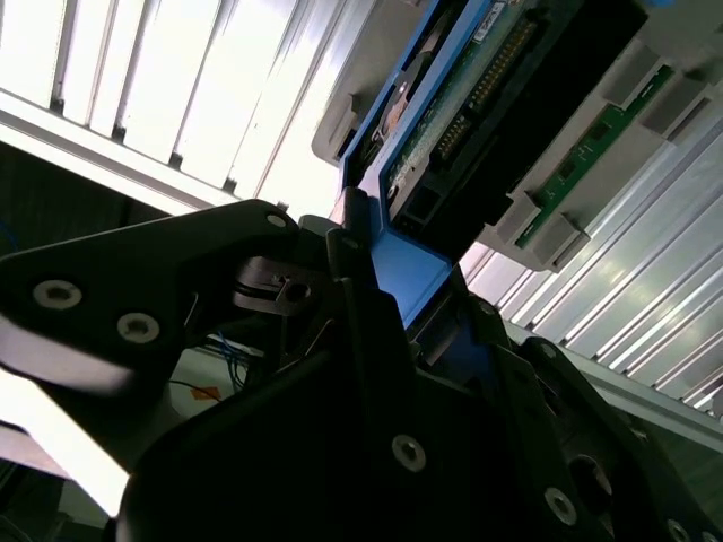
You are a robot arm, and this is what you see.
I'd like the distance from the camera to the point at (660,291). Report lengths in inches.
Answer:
It's about 15 in away.
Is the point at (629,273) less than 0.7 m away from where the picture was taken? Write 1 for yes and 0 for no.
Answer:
1
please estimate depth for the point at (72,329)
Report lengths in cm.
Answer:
Somewhere near 7 cm.
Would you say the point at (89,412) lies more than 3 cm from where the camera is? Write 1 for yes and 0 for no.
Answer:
1
